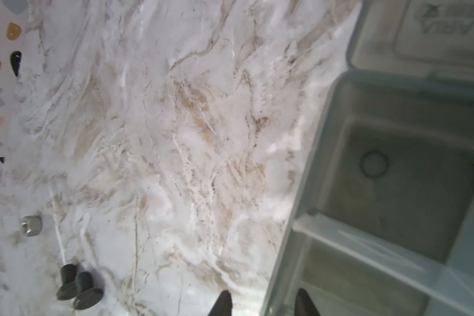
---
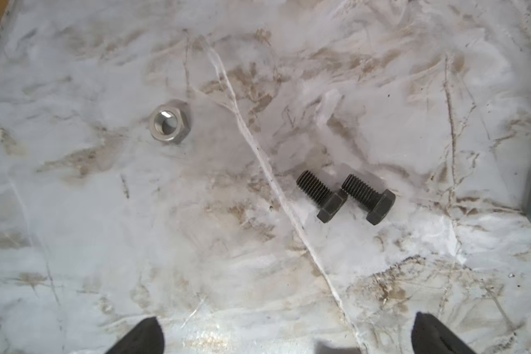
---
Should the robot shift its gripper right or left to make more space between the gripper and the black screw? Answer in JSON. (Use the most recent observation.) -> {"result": "left"}
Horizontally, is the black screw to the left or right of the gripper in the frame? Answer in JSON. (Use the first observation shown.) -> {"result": "left"}
